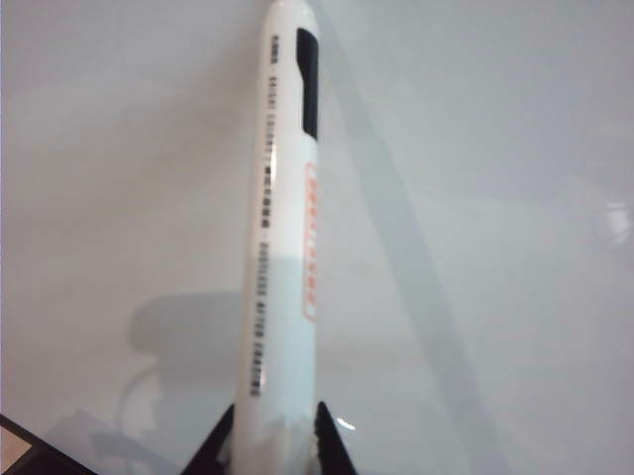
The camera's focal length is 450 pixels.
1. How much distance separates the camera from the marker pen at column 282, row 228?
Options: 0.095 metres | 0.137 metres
0.095 metres
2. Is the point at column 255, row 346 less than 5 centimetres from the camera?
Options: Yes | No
No
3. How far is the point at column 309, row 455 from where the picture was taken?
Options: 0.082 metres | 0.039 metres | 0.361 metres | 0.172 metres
0.082 metres
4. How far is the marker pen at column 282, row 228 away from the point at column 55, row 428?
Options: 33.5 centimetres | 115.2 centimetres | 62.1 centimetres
33.5 centimetres
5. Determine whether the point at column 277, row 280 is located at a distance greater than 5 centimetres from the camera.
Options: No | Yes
Yes
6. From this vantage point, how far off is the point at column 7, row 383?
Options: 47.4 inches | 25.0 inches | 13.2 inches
13.2 inches
